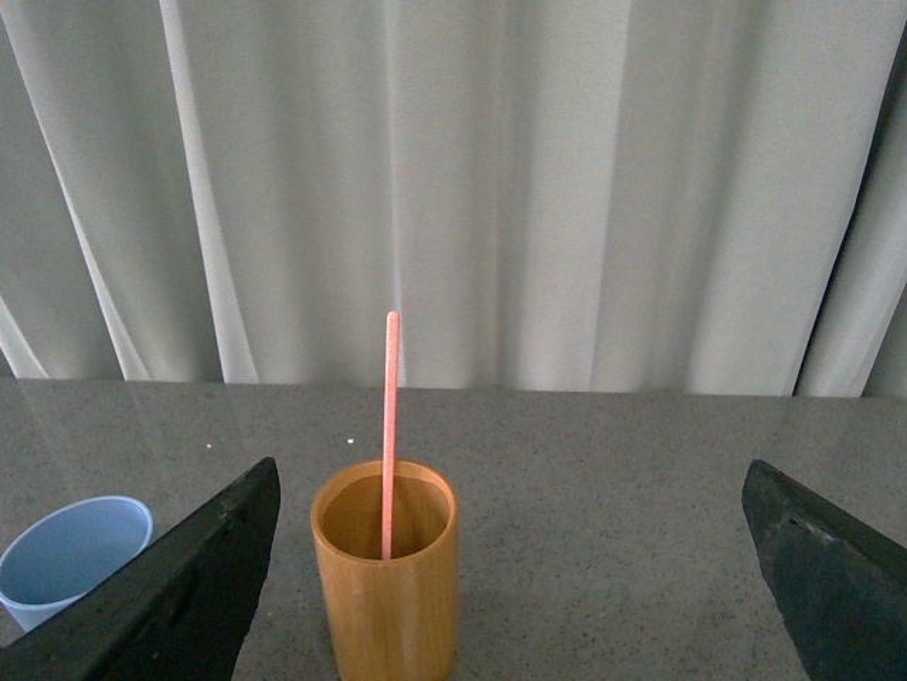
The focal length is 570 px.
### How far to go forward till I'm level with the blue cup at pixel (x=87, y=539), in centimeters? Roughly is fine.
Roughly 17 centimeters ahead of the tips.

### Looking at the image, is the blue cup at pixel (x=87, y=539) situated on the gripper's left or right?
Left.

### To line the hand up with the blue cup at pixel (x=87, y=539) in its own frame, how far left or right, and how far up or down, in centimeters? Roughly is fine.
It's 24 centimeters left and 21 centimeters down in the gripper's frame.

